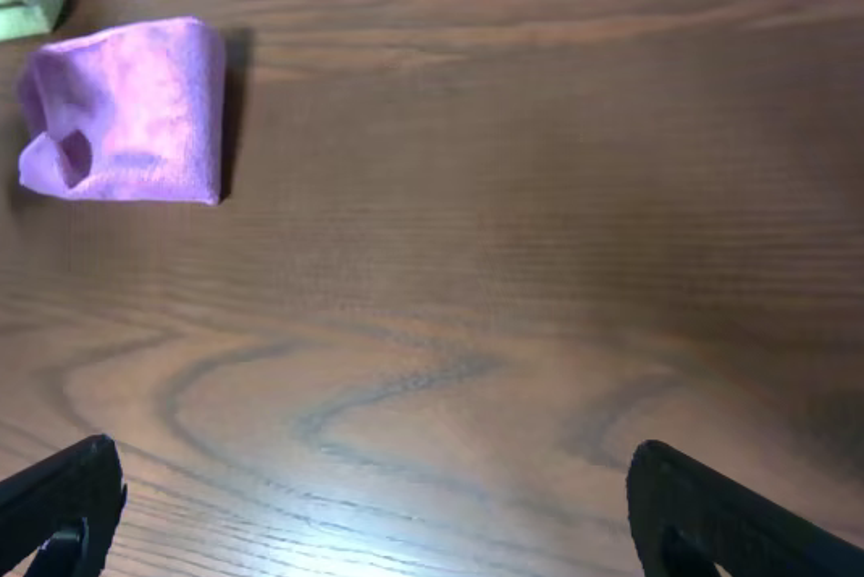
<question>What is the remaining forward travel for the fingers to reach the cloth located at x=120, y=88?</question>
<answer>30.2 cm.</answer>
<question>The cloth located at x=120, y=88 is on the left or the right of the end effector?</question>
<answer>Left.</answer>
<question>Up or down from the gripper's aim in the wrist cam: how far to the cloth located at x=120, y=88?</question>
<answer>4.9 cm up.</answer>
